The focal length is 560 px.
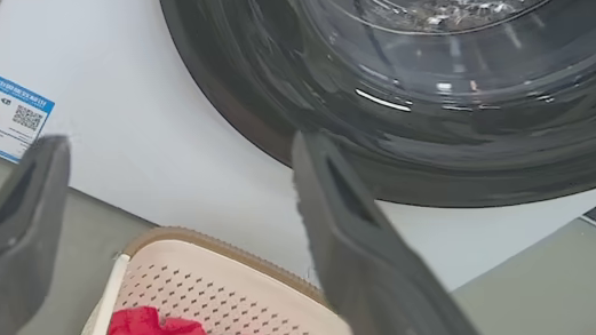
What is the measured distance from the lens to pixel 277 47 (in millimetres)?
495

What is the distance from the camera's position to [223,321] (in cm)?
61.6

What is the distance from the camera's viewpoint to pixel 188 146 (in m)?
0.586

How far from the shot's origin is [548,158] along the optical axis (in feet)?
1.869

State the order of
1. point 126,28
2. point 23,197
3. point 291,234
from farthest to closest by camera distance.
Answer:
point 291,234 > point 126,28 > point 23,197

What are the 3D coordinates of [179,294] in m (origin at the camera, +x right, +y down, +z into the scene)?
(-0.126, 0.133, 0.592)

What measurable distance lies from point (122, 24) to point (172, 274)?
0.255 meters

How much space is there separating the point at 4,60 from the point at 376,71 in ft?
1.182

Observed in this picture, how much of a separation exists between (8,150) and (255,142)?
0.929 ft

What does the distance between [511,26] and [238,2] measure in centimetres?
26.1

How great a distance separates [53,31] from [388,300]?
492 millimetres

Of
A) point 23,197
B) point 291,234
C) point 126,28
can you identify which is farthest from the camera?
point 291,234

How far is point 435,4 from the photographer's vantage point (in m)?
0.534

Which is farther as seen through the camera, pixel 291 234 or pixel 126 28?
pixel 291 234

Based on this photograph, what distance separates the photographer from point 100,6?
1.537 feet

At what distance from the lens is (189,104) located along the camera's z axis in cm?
54.6

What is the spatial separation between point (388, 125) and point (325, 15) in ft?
0.397

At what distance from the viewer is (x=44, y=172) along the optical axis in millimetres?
88

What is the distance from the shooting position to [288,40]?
1.631 feet

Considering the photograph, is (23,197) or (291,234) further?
(291,234)

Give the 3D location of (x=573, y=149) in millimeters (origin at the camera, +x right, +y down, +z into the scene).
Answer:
(249, -19, 567)

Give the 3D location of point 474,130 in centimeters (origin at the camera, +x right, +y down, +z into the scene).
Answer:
(16.2, -3.6, 56.5)
